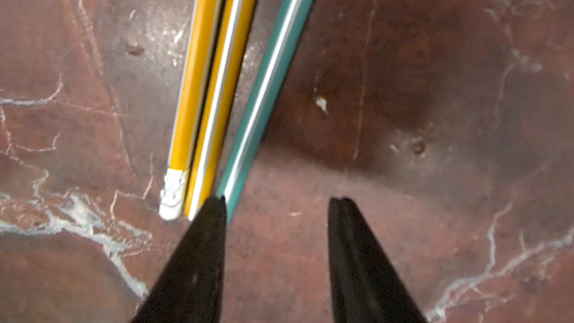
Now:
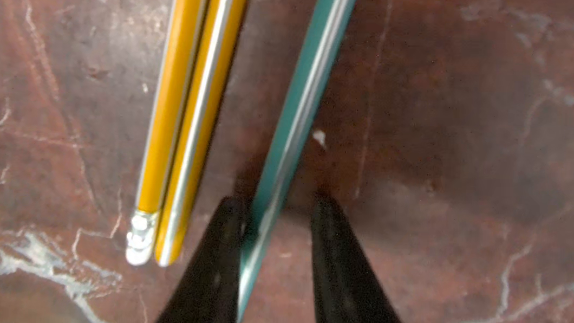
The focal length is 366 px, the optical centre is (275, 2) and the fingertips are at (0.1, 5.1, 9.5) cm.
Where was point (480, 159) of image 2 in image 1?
[461, 122]
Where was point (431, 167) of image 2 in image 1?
[419, 130]
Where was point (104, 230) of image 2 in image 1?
[138, 192]
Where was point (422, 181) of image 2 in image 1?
[412, 143]
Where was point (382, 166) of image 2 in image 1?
[376, 129]
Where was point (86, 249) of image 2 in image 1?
[122, 209]
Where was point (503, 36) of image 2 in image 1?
[474, 11]
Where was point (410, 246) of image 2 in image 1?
[404, 204]
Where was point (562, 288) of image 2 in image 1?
[543, 244]
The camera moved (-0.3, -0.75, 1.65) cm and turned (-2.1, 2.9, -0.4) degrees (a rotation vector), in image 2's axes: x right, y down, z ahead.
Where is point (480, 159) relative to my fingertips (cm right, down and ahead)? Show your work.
Match in image 1: (461, 122)
Lens distortion: small
With the camera's turn undone = (461, 122) rotated by (2.1, -2.9, 0.4) degrees = (436, 106)
Parallax in y = 106 - 159 = -53 px
Pixels from centre = 106 - 2 = 104 px
Depth = (focal length * move down - pixels from centre * move ahead) / parallax = (366 * (-0.75) - 104 * 1.65) / (-53) = (-274.5 - 171.6) / (-53) = -446.1 / (-53) = 8.4 cm
Right of the camera ≈ 4.7 cm
Down from the camera ≈ 3.4 cm
From the fingertips = (right, down, depth) - fingertips = (4.7, 3.4, 8.4) - (0.1, 5.1, 9.5) = (4.6, -1.7, -1.1) cm
Is that point where the fingertips would close? no
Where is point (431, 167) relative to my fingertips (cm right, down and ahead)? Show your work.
Match in image 1: (419, 130)
Lens distortion: small
With the camera's turn undone = (419, 130) rotated by (2.1, -2.9, 0.4) degrees = (396, 114)
Parallax in y = 114 - 167 = -53 px
Pixels from centre = 114 - 2 = 112 px
Depth = (focal length * move down - pixels from centre * move ahead) / parallax = (366 * (-0.75) - 112 * 1.65) / (-53) = (-274.5 - 184.8) / (-53) = -459.3 / (-53) = 8.7 cm
Right of the camera ≈ 3.7 cm
Down from the camera ≈ 3.6 cm
From the fingertips = (right, down, depth) - fingertips = (3.7, 3.6, 8.7) - (0.1, 5.1, 9.5) = (3.6, -1.5, -0.8) cm
Is that point where the fingertips would close? maybe
